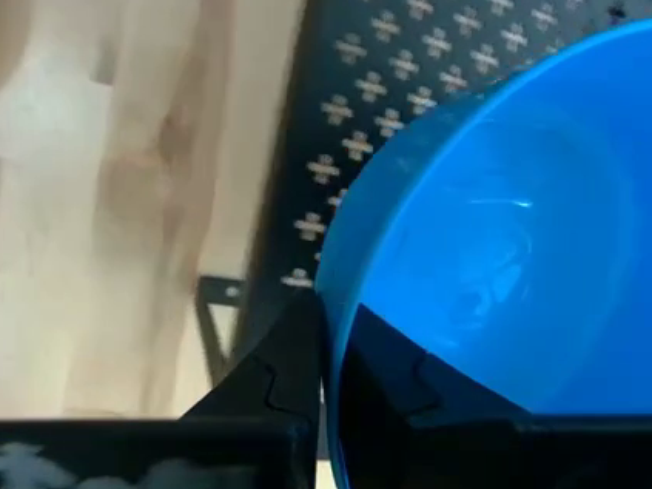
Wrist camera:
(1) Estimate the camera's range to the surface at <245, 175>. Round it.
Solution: 27 cm, roughly.
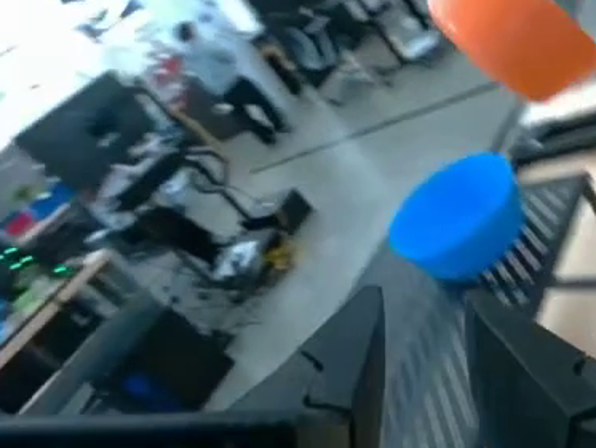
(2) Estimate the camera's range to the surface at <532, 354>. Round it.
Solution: 7 cm, roughly.
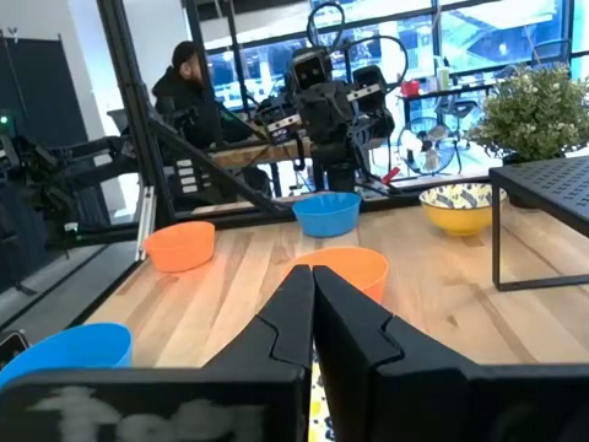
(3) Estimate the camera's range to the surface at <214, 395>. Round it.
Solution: 3 cm, roughly.
